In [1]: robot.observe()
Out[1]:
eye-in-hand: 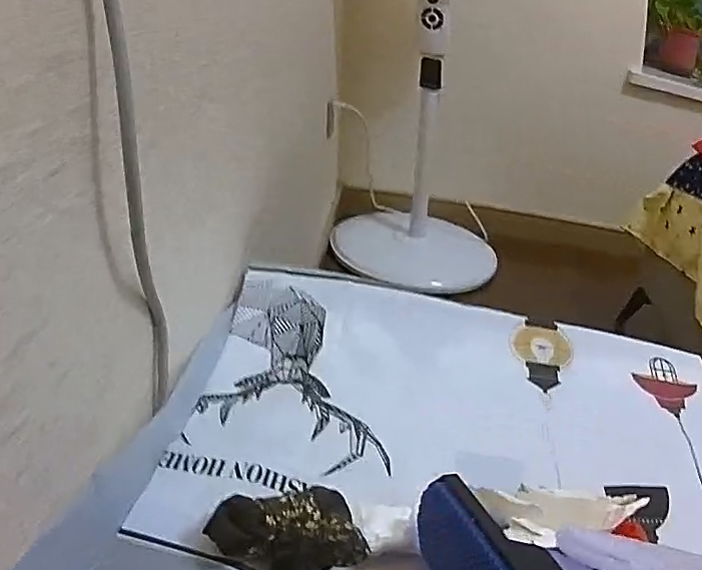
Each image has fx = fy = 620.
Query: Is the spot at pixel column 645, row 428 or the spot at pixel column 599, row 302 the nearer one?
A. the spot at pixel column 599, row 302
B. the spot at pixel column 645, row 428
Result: B
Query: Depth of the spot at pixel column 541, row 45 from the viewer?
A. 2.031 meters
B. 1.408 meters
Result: B
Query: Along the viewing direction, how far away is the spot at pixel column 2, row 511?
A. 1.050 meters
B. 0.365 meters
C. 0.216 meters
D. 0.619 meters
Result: C
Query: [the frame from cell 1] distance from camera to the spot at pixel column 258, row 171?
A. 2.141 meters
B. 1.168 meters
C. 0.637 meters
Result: C
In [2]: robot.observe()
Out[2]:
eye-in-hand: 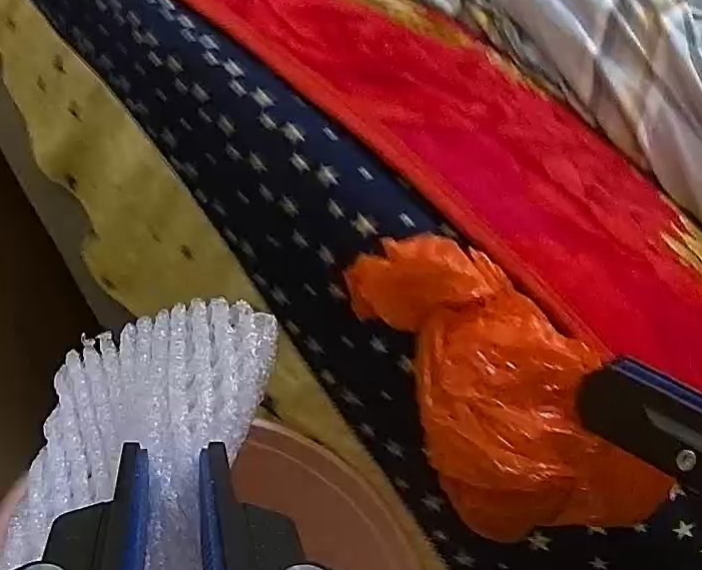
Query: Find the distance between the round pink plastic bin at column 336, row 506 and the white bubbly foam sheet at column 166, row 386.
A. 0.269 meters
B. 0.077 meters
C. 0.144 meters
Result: A
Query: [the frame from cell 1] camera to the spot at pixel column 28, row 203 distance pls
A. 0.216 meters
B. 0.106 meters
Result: A
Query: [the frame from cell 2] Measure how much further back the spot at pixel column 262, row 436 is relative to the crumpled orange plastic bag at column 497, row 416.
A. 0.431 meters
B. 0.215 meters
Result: B
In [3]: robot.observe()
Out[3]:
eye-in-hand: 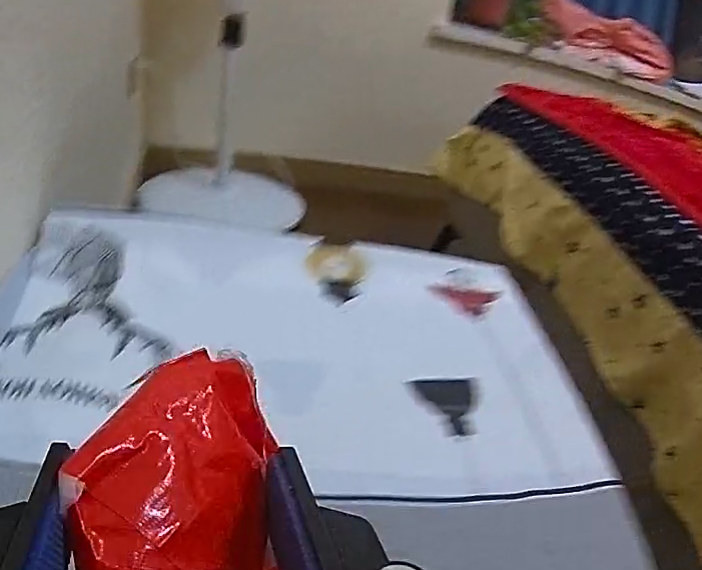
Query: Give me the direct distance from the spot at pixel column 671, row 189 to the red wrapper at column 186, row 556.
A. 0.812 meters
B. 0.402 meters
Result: A
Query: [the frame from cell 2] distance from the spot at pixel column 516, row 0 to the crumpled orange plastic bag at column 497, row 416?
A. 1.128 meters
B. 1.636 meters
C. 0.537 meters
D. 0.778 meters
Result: D
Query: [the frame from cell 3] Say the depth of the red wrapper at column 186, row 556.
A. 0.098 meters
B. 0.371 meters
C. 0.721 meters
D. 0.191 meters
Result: A
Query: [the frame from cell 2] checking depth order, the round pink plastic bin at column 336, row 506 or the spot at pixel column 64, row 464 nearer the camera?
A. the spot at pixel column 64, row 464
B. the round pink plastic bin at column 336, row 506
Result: A
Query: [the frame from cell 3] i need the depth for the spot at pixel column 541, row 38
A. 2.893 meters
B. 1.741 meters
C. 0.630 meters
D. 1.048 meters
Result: B
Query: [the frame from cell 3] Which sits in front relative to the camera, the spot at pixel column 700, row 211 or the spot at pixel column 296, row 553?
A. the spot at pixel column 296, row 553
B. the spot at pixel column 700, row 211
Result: A
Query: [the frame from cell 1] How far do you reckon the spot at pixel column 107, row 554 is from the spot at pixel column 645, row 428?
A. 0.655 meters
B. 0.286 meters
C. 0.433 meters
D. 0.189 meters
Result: C
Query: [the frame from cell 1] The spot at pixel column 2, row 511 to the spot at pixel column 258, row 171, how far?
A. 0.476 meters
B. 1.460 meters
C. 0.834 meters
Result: A
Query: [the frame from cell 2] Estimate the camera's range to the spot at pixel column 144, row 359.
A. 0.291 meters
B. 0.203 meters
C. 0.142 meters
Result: C
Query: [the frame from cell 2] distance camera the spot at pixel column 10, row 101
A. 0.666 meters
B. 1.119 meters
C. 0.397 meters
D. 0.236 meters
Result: A
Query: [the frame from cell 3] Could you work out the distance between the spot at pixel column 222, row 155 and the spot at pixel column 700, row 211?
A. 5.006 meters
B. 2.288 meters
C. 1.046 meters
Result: C
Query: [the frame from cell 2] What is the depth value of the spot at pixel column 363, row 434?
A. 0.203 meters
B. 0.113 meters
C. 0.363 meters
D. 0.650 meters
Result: C
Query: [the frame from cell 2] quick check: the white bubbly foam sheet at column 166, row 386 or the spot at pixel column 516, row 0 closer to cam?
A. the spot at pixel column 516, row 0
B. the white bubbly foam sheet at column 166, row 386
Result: B
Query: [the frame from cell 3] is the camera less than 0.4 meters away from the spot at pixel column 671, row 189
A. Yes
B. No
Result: B
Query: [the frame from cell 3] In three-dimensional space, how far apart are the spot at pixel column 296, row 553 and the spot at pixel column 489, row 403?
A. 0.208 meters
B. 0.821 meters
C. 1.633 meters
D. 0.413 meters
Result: D
